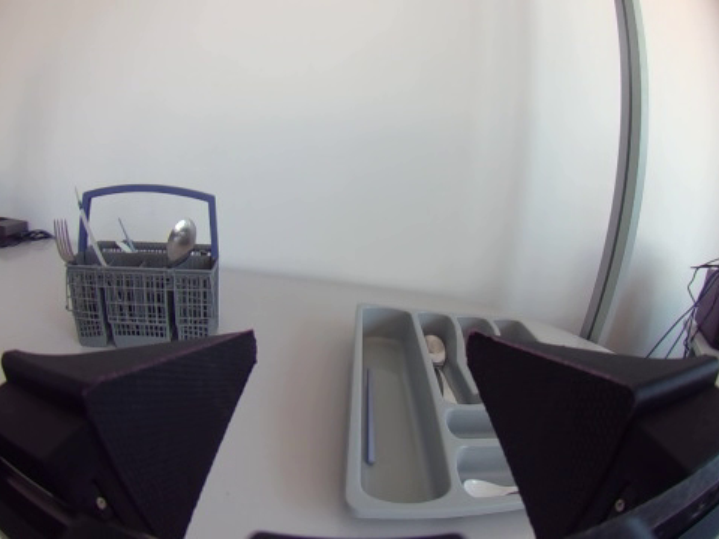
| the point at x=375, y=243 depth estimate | 803 mm. |
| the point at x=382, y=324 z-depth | 532 mm. |
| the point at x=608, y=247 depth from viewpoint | 586 mm. |
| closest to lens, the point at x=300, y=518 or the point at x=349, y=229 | The point at x=300, y=518. |
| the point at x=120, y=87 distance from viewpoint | 682 mm. |
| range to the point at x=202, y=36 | 658 mm. |
